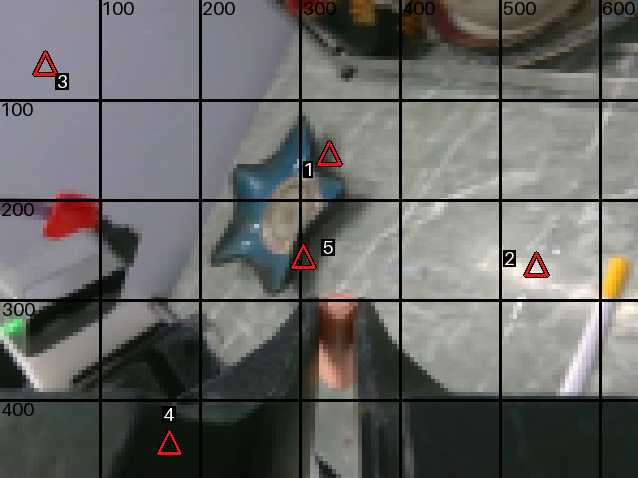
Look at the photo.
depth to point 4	1.5 in
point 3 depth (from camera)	23.6 in
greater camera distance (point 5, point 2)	point 5
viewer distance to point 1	22.9 in
